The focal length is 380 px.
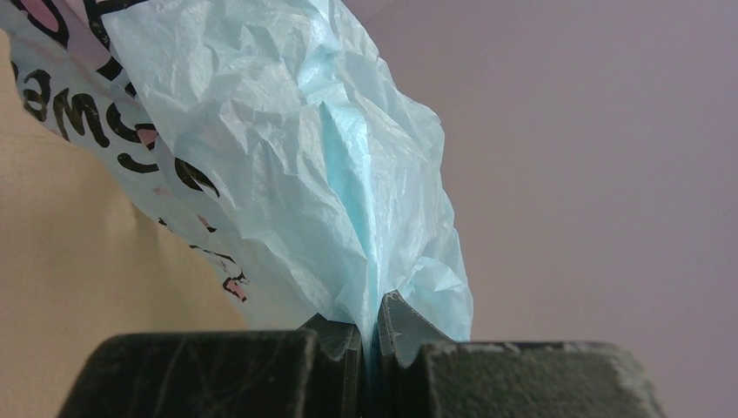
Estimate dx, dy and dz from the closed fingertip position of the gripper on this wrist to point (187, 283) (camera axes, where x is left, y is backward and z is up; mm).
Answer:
(181, -216, -41)

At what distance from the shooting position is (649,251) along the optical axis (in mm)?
489

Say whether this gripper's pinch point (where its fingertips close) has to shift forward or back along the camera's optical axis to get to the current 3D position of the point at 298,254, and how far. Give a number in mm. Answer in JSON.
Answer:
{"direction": "back", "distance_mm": 41}

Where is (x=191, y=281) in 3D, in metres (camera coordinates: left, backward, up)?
(0.181, -0.367, -0.066)

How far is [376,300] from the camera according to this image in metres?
0.102

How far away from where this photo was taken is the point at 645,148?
505 millimetres

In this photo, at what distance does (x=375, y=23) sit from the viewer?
0.845 metres

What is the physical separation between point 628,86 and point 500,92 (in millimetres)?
187

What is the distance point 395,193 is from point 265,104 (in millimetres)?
50

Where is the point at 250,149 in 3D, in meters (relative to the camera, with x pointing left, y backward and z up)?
(0.037, -0.112, 0.019)

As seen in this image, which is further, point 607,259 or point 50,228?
point 607,259

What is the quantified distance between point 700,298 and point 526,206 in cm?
23.9

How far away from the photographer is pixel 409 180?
0.453ft

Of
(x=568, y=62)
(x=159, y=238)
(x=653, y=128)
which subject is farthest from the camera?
(x=568, y=62)

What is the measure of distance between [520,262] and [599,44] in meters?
0.345

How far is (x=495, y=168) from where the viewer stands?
634mm

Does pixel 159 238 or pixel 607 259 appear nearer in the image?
pixel 159 238

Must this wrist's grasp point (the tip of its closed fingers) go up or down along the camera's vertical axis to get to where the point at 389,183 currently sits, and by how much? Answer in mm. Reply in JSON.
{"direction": "up", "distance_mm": 36}

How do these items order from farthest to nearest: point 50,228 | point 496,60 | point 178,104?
point 496,60
point 50,228
point 178,104

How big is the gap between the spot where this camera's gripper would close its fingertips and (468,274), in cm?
52.6

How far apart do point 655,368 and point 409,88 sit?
23.99 inches

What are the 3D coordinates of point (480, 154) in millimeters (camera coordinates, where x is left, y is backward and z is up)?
(-181, -653, 103)

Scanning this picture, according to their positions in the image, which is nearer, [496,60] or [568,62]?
[568,62]

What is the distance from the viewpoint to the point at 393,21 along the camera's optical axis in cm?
81.1

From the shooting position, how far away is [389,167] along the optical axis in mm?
129

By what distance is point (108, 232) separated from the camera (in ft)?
1.074

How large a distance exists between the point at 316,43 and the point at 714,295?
21.62 inches
